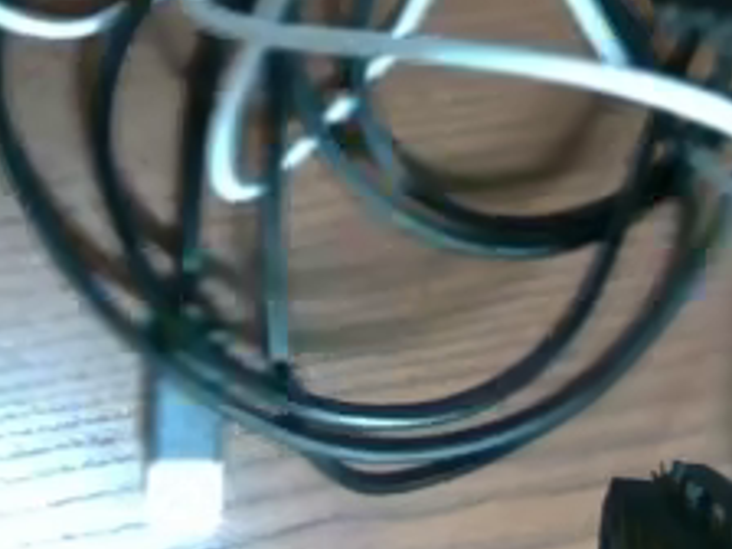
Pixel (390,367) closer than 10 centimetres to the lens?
No.

